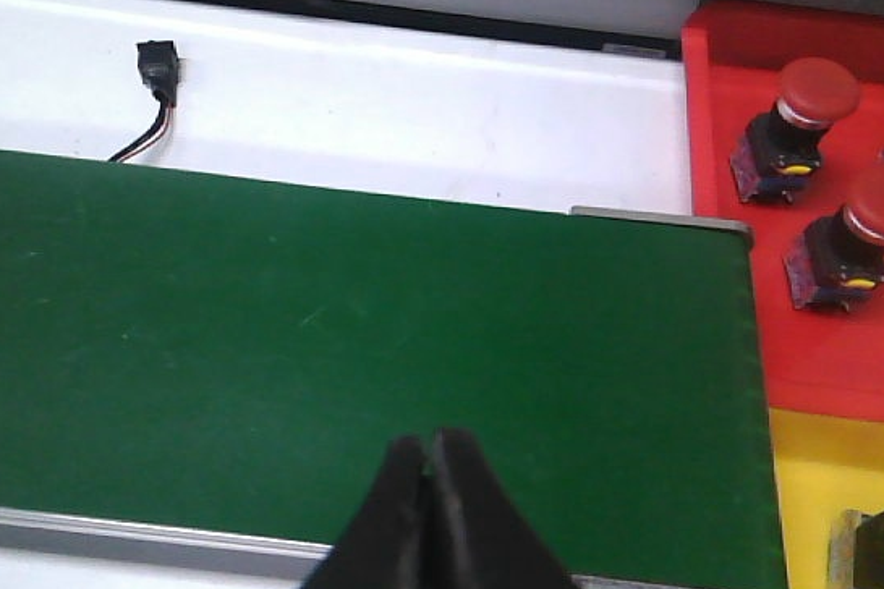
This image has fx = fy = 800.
Input: will need to grip the red button at pixel <818, 88>, how wide is it
Output: 3.5 centimetres
Input: In the actual world, the red tray at pixel <876, 361> is how far from the red button at pixel <818, 88>?
Output: 13.3 centimetres
Input: Estimate how far from the lens the red button at pixel <818, 88> is.
Output: 37.1 centimetres
